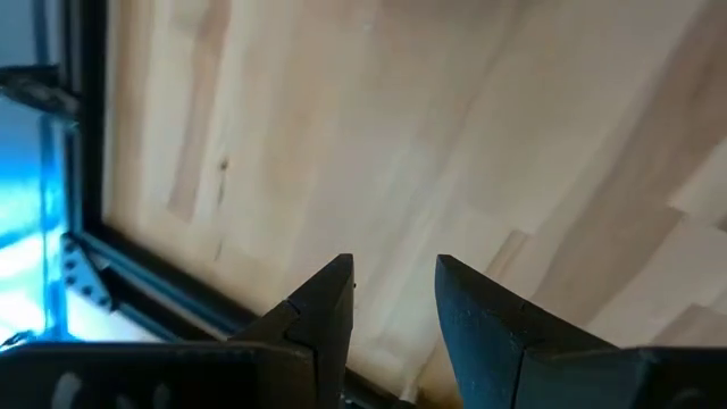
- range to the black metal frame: 33 cm
